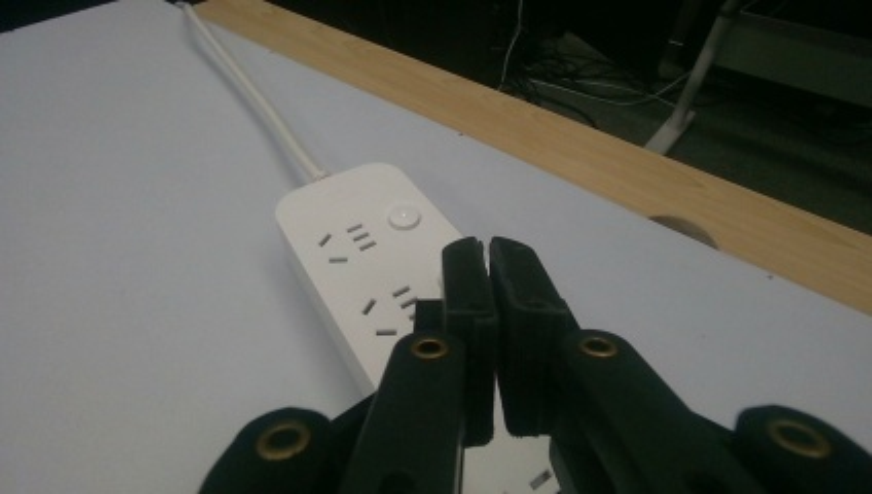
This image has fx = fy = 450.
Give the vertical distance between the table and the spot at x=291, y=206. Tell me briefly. Measured up from the table, the spot at x=291, y=206 is at 1.3 inches.
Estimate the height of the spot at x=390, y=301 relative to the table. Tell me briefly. Measured up from the table, the spot at x=390, y=301 is at 1.3 inches.
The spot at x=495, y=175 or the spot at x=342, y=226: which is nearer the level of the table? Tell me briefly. The one that's lower is the spot at x=495, y=175.
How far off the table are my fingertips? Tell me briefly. The fingertips are 3.5 inches off the table.
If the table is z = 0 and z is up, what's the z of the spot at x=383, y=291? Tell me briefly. Measured up from the table, the spot at x=383, y=291 is at 1.3 inches.
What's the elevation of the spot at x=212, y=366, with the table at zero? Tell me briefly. Measured up from the table, the spot at x=212, y=366 is at 0.0 inches.
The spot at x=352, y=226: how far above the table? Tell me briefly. Measured up from the table, the spot at x=352, y=226 is at 1.3 inches.
